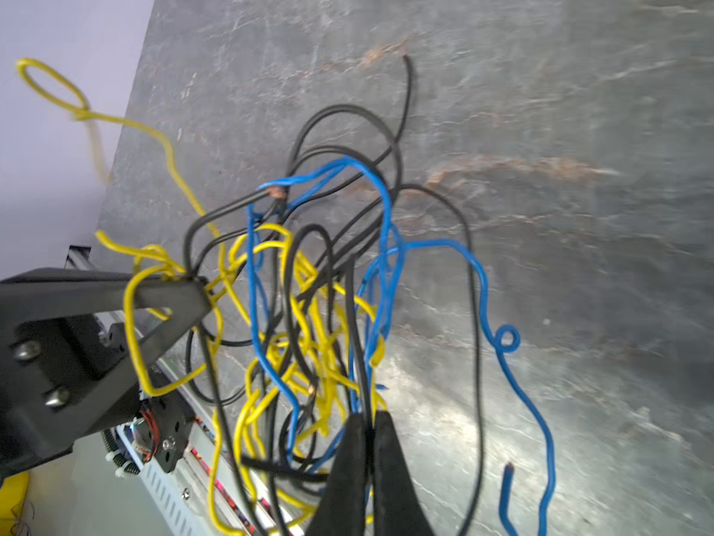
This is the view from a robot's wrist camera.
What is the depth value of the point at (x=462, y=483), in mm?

186

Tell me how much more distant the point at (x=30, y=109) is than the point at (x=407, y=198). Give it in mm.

218

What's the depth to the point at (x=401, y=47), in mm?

220

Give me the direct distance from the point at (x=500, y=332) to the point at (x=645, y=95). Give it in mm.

138

